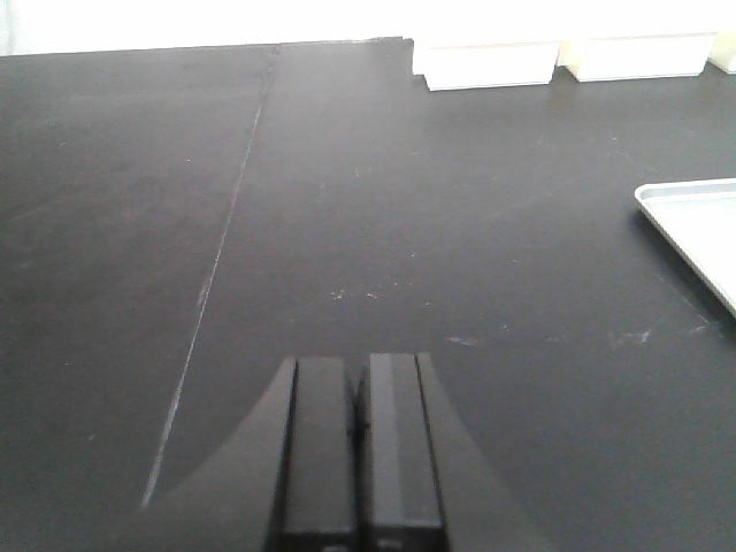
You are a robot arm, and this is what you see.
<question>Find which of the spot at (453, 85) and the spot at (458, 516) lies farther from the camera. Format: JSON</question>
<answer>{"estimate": "spot at (453, 85)"}</answer>
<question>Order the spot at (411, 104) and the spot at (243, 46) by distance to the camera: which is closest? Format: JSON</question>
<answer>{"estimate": "spot at (411, 104)"}</answer>
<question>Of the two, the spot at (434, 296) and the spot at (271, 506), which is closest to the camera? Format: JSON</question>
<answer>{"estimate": "spot at (271, 506)"}</answer>
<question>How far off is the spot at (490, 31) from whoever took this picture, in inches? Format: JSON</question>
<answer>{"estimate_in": 22.1}</answer>
